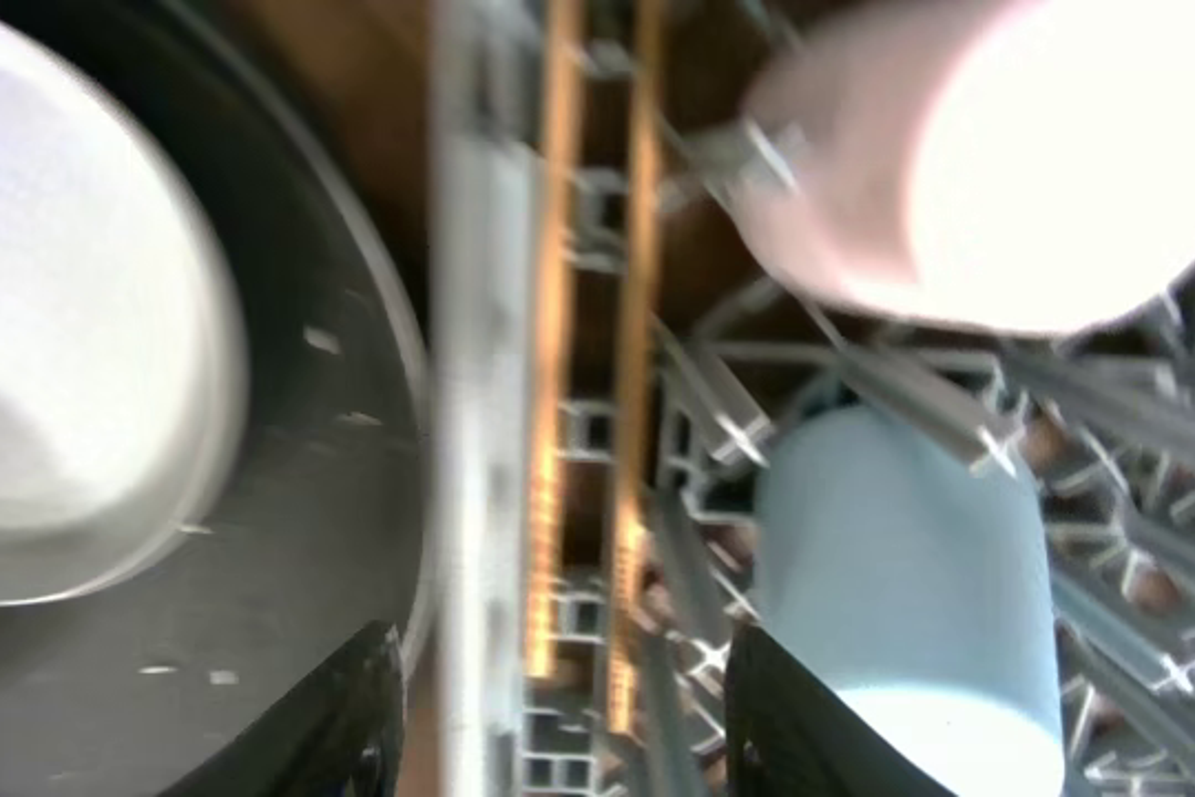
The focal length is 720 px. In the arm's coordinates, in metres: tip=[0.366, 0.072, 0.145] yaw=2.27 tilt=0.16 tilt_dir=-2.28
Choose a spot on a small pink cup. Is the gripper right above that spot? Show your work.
Small pink cup: pixel (1001, 153)
Where the gripper would land: (565, 397)
Offset right in the picture ~ 0.070 m
Offset up in the picture ~ 0.066 m
Picture right, in the arm's axes = (cos(yaw), sin(yaw)) = (cos(2.27), sin(2.27)) = (-0.644, 0.765)
Picture up, in the arm's axes = (-sin(yaw), cos(yaw)) = (-0.765, -0.644)
Move = offset right * picture right + offset up * picture up = 0.070 * (-0.644, 0.765) + 0.066 * (-0.765, -0.644) = (-0.096, 0.011) m
New position = tip + move = (0.366, 0.072) + (-0.096, 0.011) = (0.270, 0.083) m
Distance to move = sqrt((-0.096)**2 + 0.011**2) = 0.097 m
Lined up (within 0.02 m)? 0.097 >= 0.02, so no
